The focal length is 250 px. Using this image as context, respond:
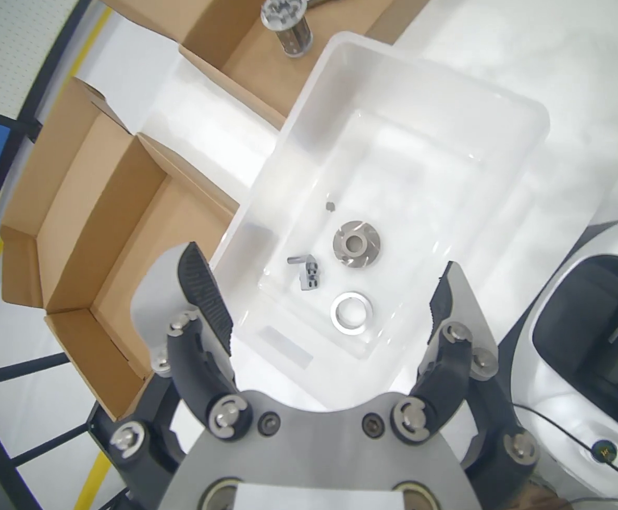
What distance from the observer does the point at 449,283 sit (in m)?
0.105

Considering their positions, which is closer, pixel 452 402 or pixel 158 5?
pixel 452 402

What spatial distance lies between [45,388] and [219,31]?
1934 millimetres

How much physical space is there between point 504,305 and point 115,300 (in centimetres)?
54.5

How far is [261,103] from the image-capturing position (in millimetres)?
281

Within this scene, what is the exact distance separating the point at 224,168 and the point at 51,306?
35.7 centimetres

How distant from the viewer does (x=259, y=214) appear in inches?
10.75

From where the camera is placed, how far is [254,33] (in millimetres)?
350

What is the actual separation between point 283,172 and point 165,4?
0.292m

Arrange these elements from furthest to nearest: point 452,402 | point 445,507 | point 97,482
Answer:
point 97,482, point 452,402, point 445,507

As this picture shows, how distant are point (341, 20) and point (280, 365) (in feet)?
1.500

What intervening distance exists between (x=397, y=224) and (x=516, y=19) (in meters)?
0.274

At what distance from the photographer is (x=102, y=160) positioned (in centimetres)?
35.2

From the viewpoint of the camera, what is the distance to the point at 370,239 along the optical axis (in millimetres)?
284

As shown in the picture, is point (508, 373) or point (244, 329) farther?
point (244, 329)

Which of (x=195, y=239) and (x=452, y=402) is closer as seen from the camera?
(x=452, y=402)

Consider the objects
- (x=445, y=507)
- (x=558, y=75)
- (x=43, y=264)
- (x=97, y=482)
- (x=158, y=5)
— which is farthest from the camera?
(x=97, y=482)

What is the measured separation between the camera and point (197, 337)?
83mm

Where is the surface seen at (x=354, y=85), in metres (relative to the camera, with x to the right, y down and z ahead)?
(0.052, -0.196, 0.280)

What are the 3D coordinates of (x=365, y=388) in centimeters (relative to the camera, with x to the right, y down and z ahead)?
(6.6, 15.7, 29.1)

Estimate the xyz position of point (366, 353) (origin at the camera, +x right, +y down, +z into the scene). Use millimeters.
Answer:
(68, 116, 293)

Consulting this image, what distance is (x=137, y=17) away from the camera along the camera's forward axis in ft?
0.994

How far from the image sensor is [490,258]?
0.854 feet
